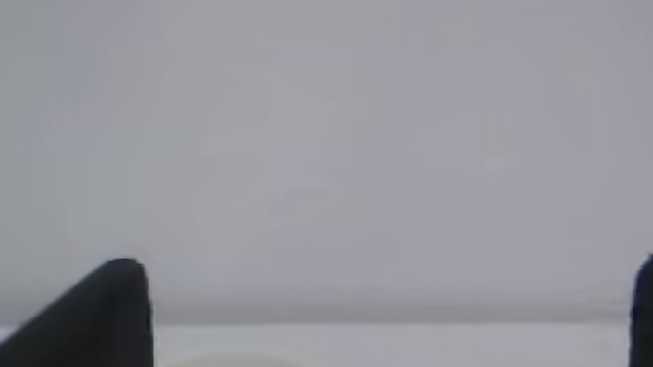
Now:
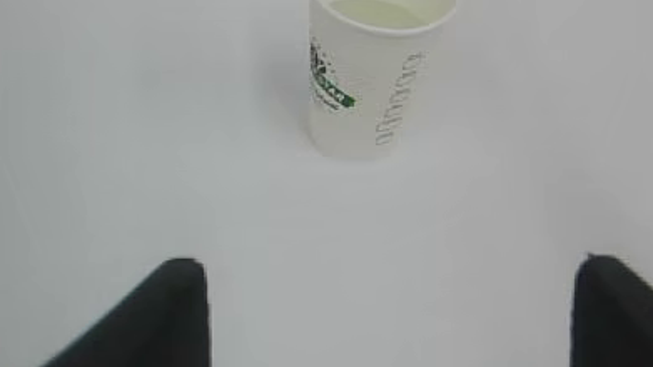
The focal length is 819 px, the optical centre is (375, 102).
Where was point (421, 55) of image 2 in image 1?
out of view
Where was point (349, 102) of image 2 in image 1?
out of view
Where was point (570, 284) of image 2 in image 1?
out of view
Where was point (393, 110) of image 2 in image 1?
out of view
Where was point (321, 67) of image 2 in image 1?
out of view
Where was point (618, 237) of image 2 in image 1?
out of view
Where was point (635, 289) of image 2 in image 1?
on the gripper
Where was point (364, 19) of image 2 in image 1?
out of view
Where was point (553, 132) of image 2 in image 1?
out of view
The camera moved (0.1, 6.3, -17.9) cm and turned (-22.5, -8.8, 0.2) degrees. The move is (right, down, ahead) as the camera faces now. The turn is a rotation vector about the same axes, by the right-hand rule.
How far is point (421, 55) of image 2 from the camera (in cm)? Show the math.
Same point in image 1: out of view, so can't triangulate
Depth by eye ≈ 42.7 cm
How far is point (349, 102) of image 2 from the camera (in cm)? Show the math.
Same point in image 1: out of view, so can't triangulate
Depth by eye ≈ 45.2 cm
